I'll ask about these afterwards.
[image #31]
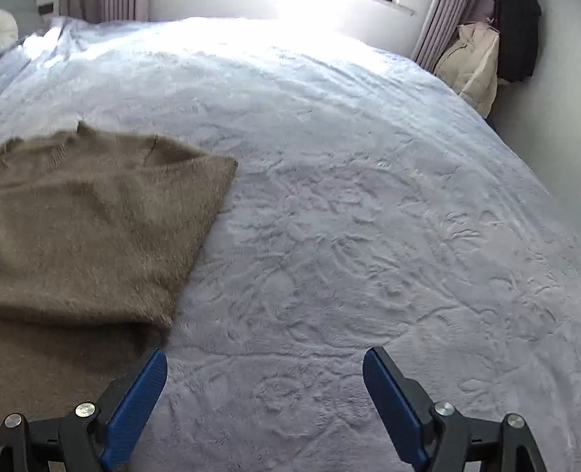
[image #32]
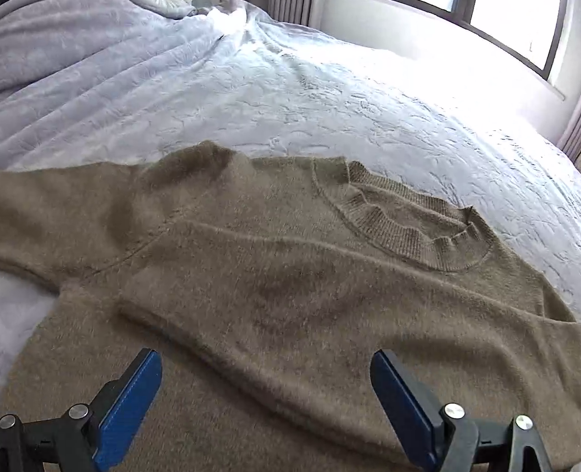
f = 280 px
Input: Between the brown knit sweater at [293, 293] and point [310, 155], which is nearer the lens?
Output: the brown knit sweater at [293, 293]
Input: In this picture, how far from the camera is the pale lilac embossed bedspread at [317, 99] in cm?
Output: 40.6 cm
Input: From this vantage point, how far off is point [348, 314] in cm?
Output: 15.6 cm
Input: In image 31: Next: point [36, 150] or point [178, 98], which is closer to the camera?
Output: point [36, 150]
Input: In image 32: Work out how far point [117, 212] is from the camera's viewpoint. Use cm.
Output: 19.6 cm
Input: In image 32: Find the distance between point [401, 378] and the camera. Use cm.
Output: 8.1 cm
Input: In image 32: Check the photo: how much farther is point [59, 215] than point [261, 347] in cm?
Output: 4.7 cm
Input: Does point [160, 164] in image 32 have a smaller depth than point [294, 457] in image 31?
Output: nope
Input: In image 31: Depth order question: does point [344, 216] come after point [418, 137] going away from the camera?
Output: nope
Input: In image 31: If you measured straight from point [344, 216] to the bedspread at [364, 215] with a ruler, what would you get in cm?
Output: 1.9 cm
